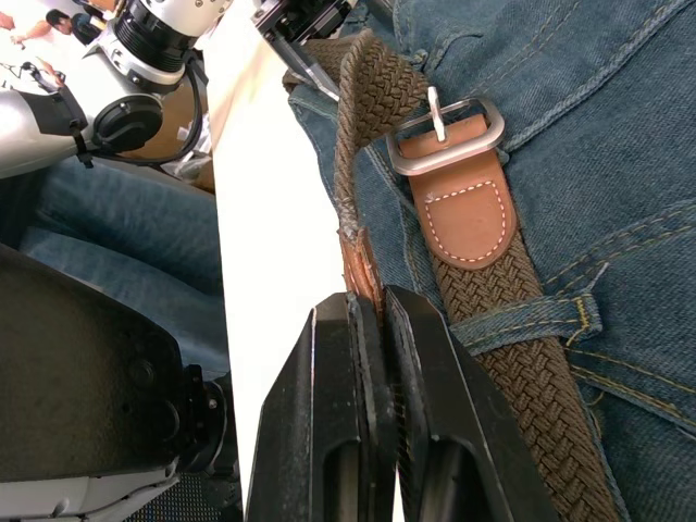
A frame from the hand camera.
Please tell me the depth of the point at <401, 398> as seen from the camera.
2.7 in
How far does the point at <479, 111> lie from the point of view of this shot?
6.7 in
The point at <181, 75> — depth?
13.4 in
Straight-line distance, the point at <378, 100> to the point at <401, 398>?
3.7 in
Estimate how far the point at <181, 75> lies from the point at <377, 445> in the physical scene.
14.0 in
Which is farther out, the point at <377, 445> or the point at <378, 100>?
the point at <378, 100>
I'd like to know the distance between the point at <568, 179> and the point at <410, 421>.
4.2 in
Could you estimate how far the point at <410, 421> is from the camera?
2.5 in
